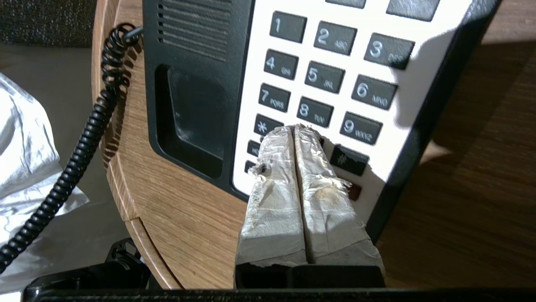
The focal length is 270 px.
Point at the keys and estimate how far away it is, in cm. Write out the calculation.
Position in the image: (327, 78)
Edges: (306, 72), (341, 82)
Apparent size = sqrt((341 - 306)^2 + (82 - 72)^2) = 36 px
Real size: about 1.4 cm
Distance = focal length * real size / apparent size = 270 * 1.4 / 36 = 10.5 cm
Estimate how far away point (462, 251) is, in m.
0.133
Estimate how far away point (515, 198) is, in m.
0.117
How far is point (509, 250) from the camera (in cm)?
12.3
